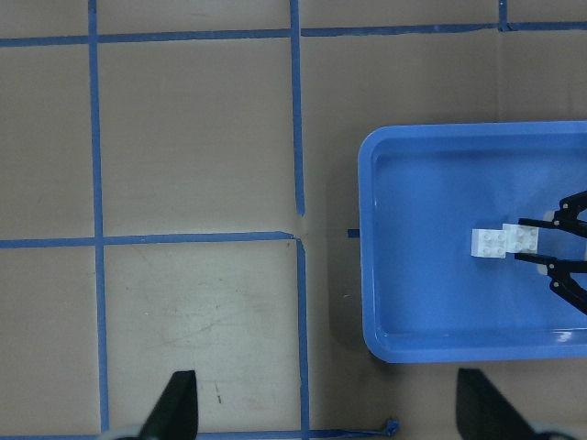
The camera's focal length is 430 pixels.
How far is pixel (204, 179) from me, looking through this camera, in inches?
20.0 in

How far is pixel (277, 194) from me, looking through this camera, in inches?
20.0 in

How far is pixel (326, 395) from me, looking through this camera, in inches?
20.0 in

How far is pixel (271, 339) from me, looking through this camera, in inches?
20.0 in

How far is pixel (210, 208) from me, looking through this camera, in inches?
20.0 in

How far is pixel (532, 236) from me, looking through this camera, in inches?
18.9 in

